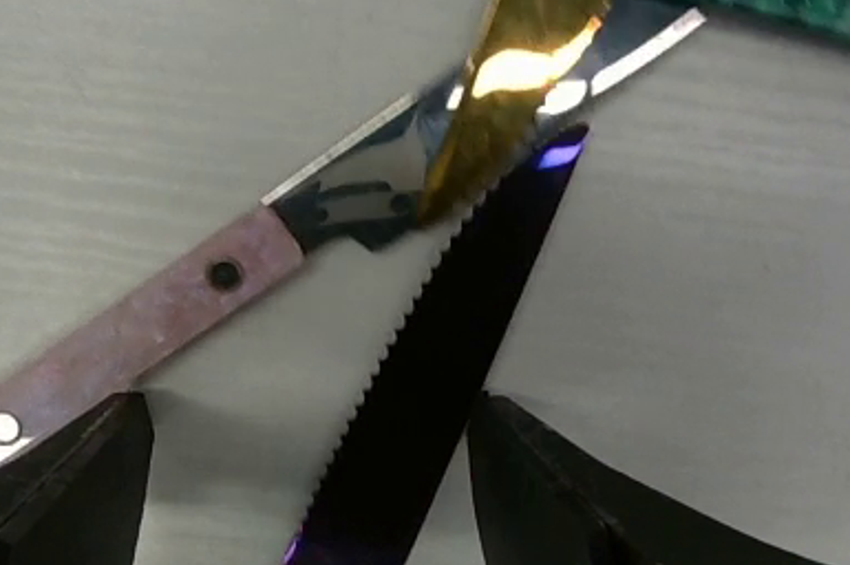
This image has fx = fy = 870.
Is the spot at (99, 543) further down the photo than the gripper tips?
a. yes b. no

a

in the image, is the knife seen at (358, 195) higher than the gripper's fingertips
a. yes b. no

a

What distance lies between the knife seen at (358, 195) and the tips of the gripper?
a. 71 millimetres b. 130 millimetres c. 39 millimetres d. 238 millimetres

c

